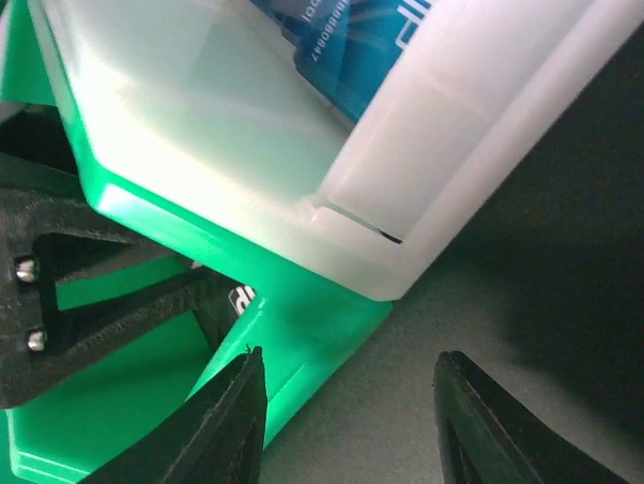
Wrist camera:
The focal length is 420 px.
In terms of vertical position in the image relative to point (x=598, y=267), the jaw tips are further down.
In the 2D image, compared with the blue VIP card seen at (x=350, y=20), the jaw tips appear lower.
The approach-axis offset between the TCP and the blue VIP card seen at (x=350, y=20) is 0.058 m.
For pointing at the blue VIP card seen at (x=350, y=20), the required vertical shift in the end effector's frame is up.
